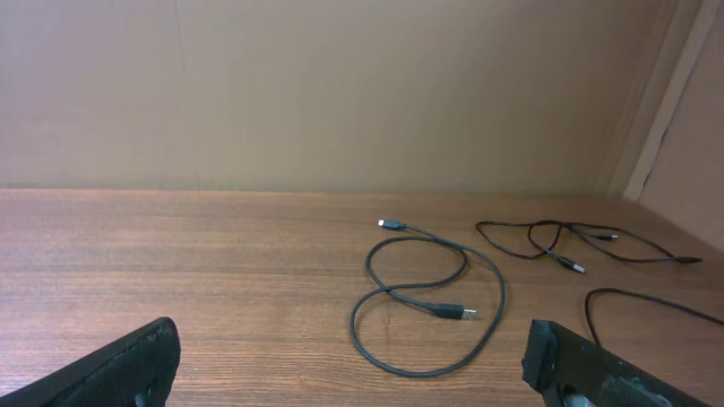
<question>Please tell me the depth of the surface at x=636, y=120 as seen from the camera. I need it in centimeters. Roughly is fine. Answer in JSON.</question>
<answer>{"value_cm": 62}</answer>
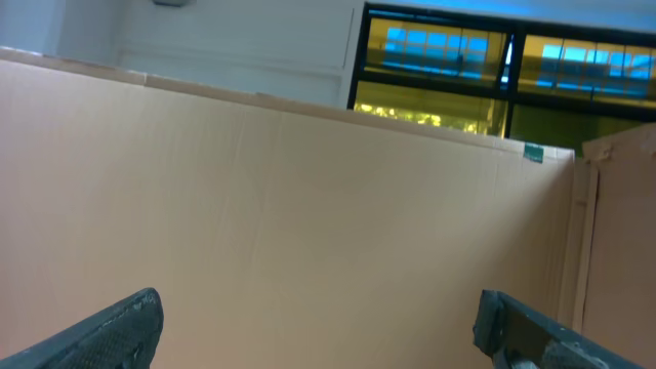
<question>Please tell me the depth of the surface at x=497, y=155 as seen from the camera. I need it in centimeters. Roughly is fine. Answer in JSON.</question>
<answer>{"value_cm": 79}</answer>
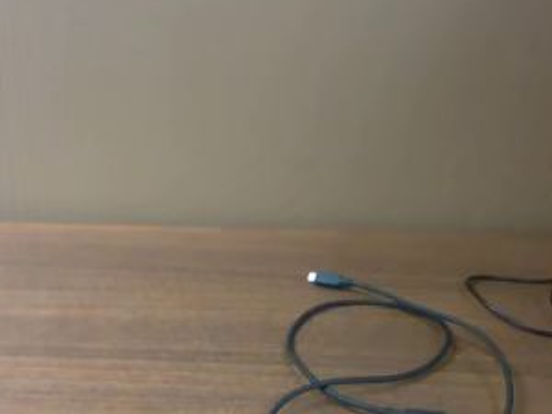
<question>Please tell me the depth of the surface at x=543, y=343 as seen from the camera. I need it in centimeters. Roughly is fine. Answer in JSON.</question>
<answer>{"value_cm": 45}</answer>
